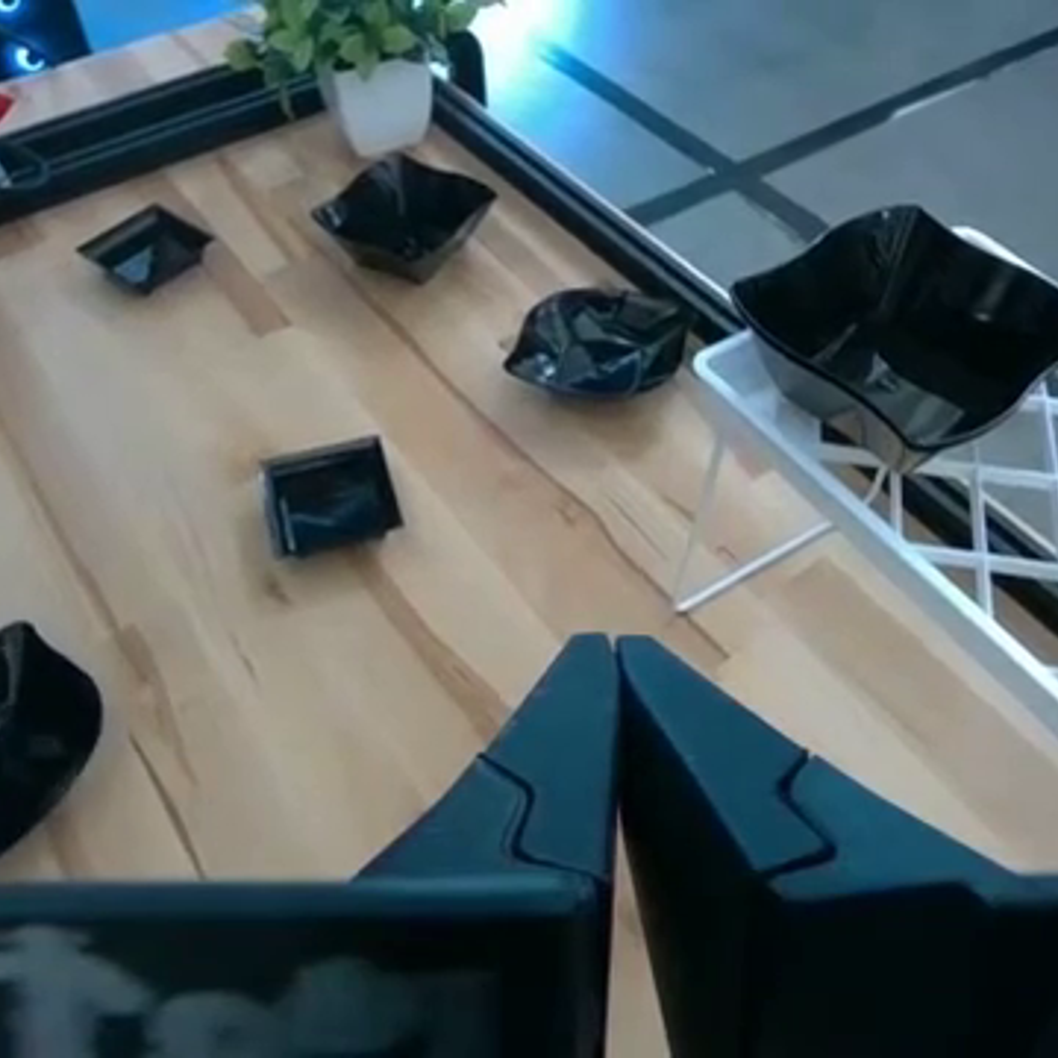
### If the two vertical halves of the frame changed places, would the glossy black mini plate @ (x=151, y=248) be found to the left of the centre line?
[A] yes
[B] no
[B]

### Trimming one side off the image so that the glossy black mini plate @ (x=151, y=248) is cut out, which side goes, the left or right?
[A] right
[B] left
[B]

